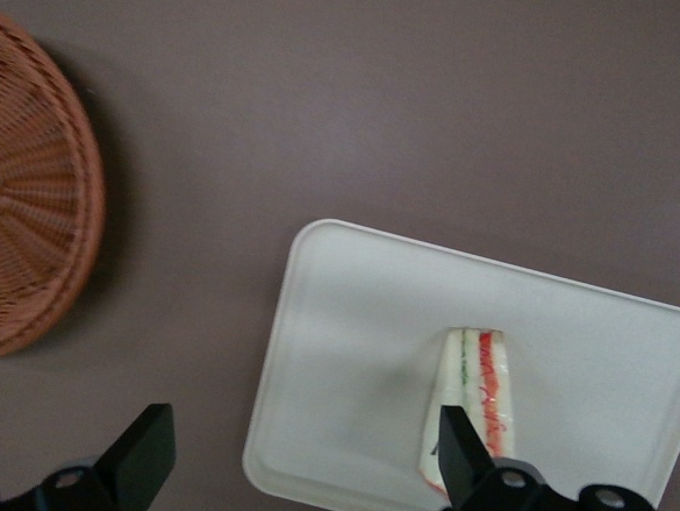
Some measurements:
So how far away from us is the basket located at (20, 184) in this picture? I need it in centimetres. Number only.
38.9
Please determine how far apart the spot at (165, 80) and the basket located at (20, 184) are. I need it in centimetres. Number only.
15.4
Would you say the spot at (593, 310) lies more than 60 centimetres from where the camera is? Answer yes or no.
no
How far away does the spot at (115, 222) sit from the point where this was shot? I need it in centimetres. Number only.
39.8
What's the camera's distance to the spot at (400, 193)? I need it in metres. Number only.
0.381
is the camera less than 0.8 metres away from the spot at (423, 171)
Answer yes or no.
yes
